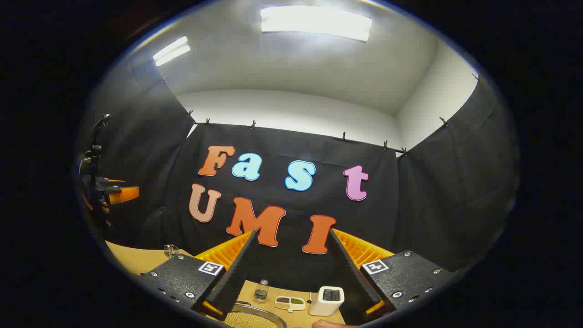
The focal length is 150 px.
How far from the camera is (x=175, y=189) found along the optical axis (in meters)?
0.853

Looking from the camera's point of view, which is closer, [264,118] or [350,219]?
[350,219]

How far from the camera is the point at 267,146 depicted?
0.906m

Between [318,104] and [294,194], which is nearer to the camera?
[294,194]

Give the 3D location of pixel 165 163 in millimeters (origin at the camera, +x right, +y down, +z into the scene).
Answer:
(-956, -126, 865)

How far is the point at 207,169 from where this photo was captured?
3.010 feet

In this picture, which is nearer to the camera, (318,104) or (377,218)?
(377,218)

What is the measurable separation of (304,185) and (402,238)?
661 millimetres

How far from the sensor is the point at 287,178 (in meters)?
0.802

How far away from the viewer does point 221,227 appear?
2.634 feet

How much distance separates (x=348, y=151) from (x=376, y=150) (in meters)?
0.191

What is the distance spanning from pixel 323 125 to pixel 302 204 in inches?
39.63

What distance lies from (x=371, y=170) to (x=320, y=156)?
30.5cm

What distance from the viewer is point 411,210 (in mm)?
582

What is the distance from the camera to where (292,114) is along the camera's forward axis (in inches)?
57.39

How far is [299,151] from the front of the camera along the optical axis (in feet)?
2.779

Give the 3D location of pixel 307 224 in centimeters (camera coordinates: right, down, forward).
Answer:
(9.7, 26.7, 73.0)

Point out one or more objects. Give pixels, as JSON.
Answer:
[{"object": "white boxy appliance", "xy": [326, 300]}]
